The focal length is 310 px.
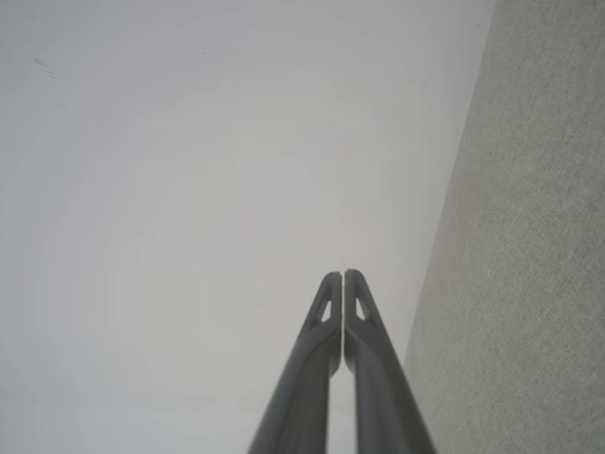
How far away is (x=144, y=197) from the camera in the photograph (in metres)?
0.567

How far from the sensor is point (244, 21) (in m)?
0.453

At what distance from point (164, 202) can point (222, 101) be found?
20.5 centimetres

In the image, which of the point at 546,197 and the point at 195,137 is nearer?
the point at 546,197

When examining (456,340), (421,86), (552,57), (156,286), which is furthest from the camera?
(156,286)

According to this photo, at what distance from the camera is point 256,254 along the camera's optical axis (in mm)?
612

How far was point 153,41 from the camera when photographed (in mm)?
458

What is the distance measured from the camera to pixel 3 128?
0.527 meters

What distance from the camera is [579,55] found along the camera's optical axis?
6.21 inches

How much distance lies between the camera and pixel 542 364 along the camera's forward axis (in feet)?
0.594

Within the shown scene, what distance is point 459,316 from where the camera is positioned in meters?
0.309

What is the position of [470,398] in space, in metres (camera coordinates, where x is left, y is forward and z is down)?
(-0.159, 0.277, 0.163)

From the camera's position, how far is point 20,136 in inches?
20.86

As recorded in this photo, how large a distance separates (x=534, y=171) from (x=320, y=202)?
0.384m

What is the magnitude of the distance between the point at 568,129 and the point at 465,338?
0.702 feet

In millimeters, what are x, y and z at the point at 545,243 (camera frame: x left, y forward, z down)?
(-155, 181, 11)

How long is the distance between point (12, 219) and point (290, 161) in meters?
0.516

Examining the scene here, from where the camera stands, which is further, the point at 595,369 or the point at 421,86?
the point at 421,86

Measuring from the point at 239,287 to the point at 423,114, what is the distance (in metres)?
0.472

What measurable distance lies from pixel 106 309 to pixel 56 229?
0.186 meters

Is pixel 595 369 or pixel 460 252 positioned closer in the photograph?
pixel 595 369

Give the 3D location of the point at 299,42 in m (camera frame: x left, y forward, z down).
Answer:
(0.004, 0.458, -0.273)

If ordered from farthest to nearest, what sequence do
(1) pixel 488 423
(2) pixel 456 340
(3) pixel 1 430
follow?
(3) pixel 1 430 → (2) pixel 456 340 → (1) pixel 488 423
